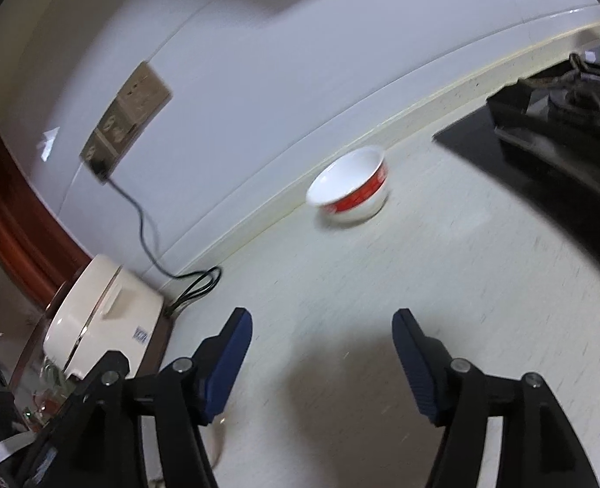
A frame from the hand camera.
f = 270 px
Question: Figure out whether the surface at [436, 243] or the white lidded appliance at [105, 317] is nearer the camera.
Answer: surface at [436, 243]

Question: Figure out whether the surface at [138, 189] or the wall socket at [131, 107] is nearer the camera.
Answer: wall socket at [131, 107]

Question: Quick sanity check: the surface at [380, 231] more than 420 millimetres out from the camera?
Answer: No

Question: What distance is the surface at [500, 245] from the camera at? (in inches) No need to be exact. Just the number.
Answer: 7

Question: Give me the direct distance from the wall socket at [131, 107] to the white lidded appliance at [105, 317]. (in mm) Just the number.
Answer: 350

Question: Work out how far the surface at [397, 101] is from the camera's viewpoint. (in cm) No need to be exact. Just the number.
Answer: 37

